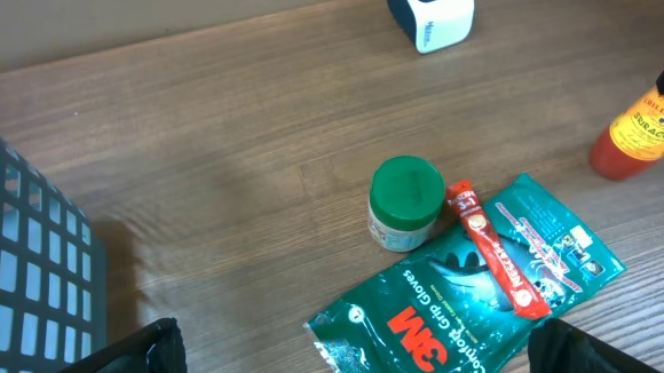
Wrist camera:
Operator: Before I do anything, I need to know how wide the green lid located at (x=409, y=189) is. In cm, please.
Robot: about 6.4 cm
